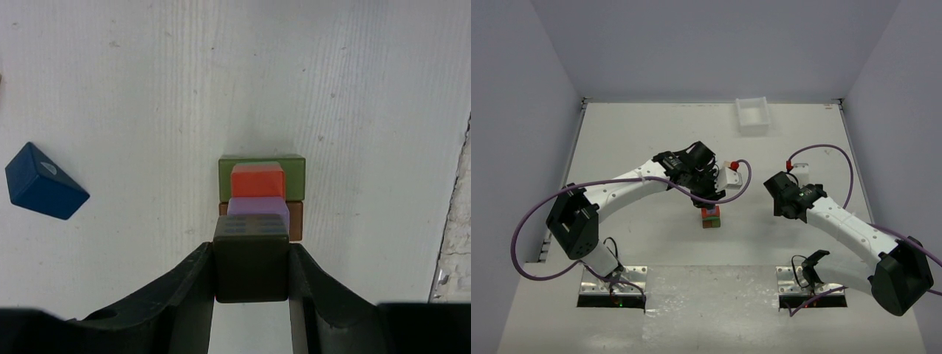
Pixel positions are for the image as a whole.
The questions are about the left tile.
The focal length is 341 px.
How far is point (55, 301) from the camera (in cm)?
27.9
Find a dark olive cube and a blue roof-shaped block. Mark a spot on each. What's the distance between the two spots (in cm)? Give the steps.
Dark olive cube: at (251, 262), depth: about 14.0 cm
Blue roof-shaped block: at (44, 182), depth: about 23.0 cm
Difference across the image: about 15.2 cm
Depth difference = 23.0 - 14.0 = 9.0 cm
Distance = sqrt(difference across the image^2 + depth difference^2) = sqrt(15.2^2 + 9.0^2) = 17.7 cm
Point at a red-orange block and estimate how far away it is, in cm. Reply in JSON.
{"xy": [258, 182], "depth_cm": 19.6}
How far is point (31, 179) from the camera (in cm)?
22.5
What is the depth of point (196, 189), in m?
0.262
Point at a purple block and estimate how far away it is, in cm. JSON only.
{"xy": [258, 206], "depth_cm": 18.0}
